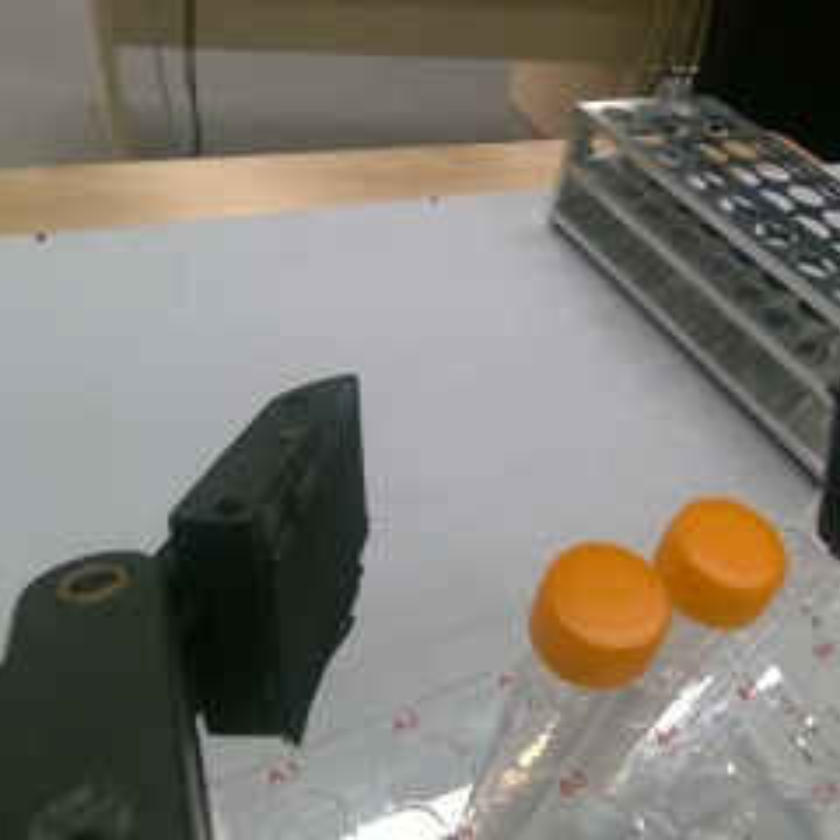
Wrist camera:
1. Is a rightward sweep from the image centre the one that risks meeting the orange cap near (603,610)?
Yes
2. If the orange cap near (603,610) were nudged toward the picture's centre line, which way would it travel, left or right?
Left
